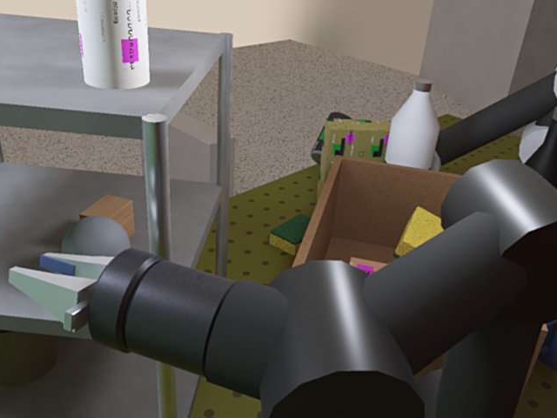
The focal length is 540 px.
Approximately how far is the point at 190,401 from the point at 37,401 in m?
0.182

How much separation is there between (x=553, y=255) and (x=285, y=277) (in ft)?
0.604

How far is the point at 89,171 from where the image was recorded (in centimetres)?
75.7

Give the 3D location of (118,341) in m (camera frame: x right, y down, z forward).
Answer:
(-0.102, 0.085, 0.347)

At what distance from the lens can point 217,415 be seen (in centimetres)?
68.0

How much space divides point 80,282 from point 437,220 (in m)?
0.637

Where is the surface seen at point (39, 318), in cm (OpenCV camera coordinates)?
(-21.6, 9.9, 49.5)

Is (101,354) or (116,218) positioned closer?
(116,218)

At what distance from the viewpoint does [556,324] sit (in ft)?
2.509

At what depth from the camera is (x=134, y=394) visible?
2.224ft

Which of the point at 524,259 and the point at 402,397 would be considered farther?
the point at 524,259

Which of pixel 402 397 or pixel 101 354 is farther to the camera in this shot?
pixel 101 354

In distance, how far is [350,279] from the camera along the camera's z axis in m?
0.347

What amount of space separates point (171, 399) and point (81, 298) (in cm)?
21.5

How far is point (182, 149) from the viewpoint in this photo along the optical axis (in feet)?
8.786

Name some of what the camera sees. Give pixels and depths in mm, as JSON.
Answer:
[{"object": "sponge", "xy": [290, 234], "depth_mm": 1009}]

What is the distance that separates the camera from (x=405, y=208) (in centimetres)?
99.8

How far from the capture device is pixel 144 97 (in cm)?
42.7
